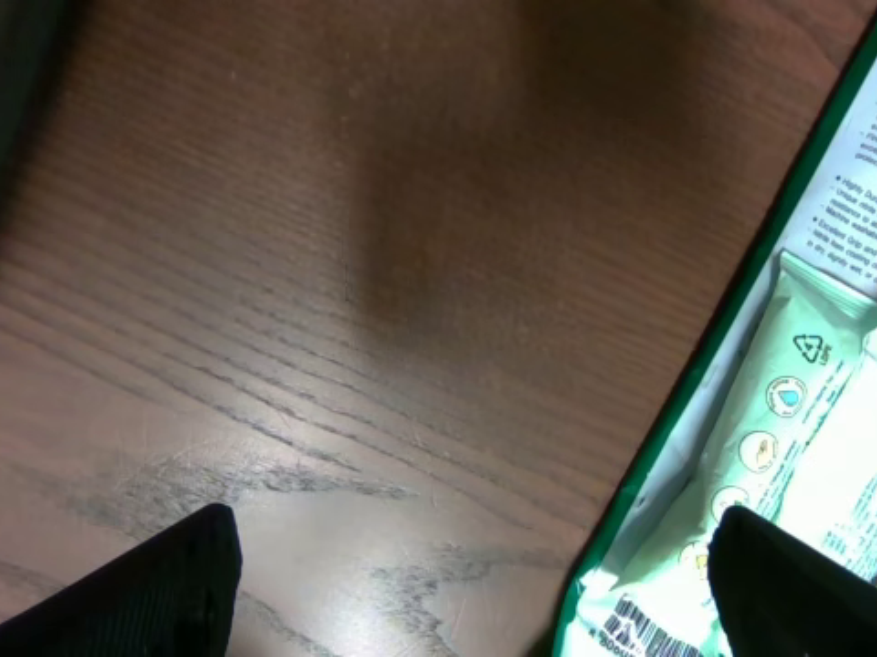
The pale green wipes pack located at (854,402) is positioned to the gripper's right.
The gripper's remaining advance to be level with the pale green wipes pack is 8.4 cm.
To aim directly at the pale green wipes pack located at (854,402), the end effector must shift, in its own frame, down.
